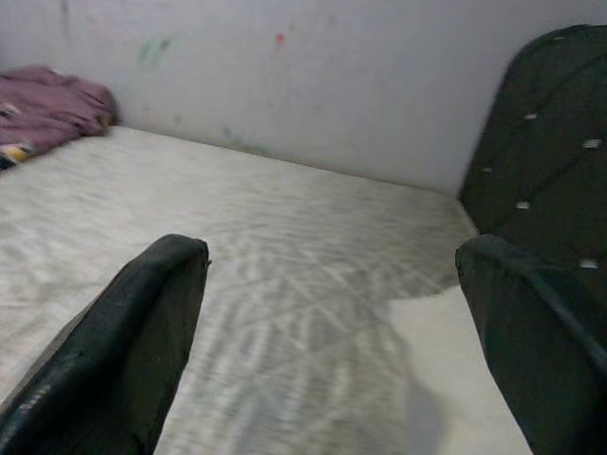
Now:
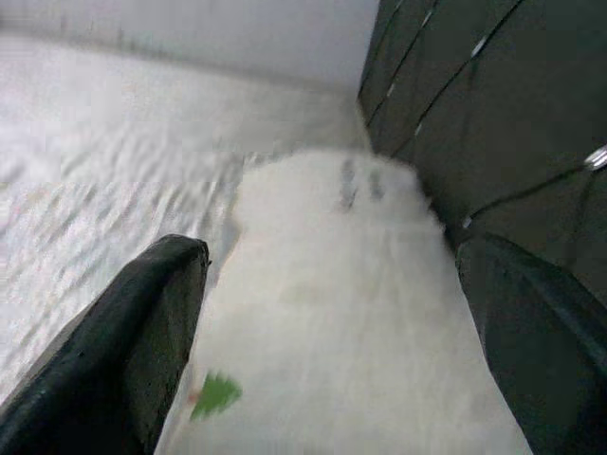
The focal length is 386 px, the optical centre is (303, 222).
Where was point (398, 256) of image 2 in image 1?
out of view
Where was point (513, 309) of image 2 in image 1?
on the gripper
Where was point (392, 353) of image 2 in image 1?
out of view
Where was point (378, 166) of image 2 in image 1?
hidden
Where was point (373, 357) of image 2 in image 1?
out of view
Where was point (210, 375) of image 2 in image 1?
out of view
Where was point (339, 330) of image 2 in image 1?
out of view
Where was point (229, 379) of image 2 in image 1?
out of view
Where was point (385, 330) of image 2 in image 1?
out of view
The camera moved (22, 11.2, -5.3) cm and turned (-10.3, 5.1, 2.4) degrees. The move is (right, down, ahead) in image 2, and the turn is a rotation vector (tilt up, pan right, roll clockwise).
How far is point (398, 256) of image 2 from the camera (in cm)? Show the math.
Same point in image 1: out of view, so can't triangulate
Estimated depth ≈ 42.5 cm
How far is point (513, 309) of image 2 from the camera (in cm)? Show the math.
Same point in image 1: it moves with the camera, so can't triangulate
Estimated depth ≈ 8.0 cm
